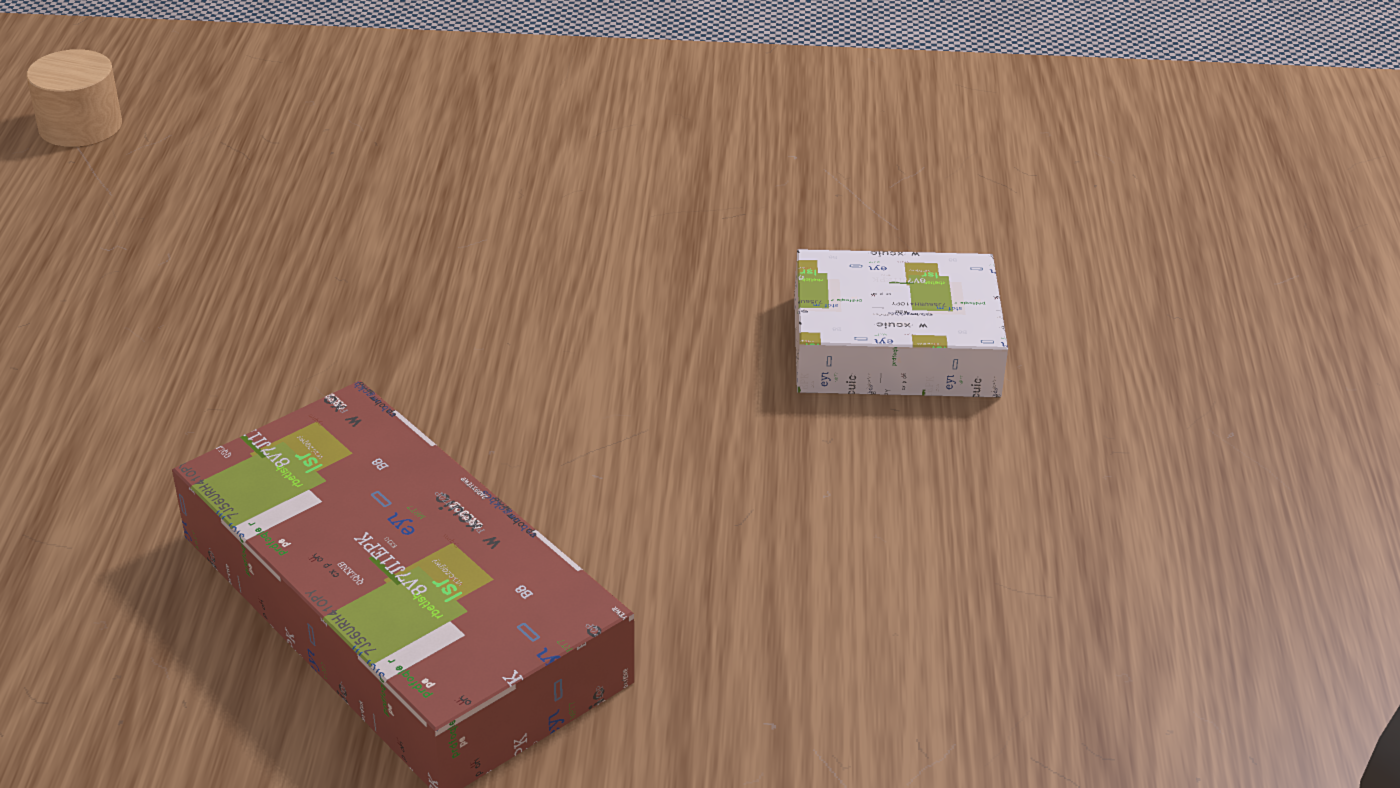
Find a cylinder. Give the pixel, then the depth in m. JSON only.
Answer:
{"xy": [74, 98], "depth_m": 1.027}

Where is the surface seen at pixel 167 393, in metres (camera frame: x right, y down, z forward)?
(-0.232, 0.000, 0.889)

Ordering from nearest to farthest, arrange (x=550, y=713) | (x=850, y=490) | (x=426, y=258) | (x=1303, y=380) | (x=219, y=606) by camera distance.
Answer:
1. (x=550, y=713)
2. (x=219, y=606)
3. (x=850, y=490)
4. (x=1303, y=380)
5. (x=426, y=258)

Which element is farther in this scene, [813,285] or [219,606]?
[813,285]

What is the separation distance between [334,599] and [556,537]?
0.369 ft

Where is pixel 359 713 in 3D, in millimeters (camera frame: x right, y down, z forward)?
(-124, 116, 742)

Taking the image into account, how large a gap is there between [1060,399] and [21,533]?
44.0cm

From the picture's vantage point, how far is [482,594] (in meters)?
0.74

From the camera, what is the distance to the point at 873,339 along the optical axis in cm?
88.0

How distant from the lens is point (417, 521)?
771mm

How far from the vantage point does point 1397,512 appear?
840 mm

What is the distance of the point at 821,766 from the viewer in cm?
72.9

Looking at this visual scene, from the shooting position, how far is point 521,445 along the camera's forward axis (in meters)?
0.86

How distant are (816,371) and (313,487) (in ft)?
0.75

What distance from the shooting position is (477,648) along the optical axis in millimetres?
720

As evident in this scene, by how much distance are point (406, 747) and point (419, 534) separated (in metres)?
0.09

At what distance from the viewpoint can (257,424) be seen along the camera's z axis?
2.865ft

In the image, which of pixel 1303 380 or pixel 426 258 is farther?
pixel 426 258
